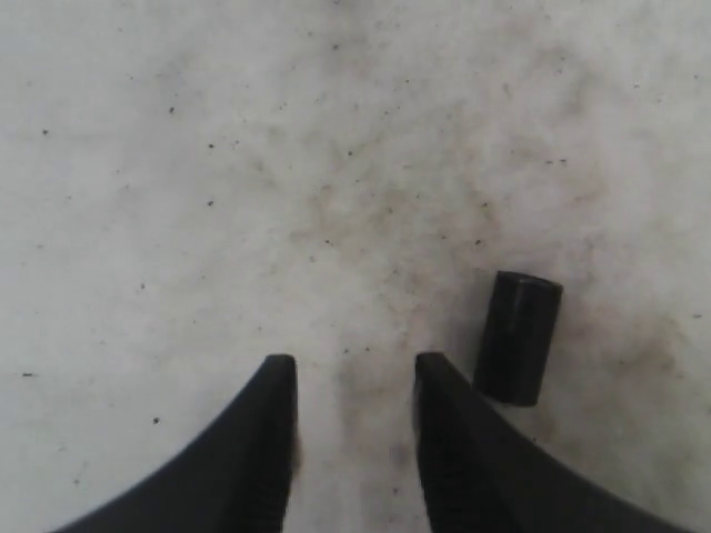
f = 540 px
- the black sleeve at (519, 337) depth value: 14.4 cm.
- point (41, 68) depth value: 17.5 cm.
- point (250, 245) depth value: 16.8 cm.
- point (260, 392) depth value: 9.6 cm.
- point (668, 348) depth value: 15.4 cm.
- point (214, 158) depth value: 16.9 cm.
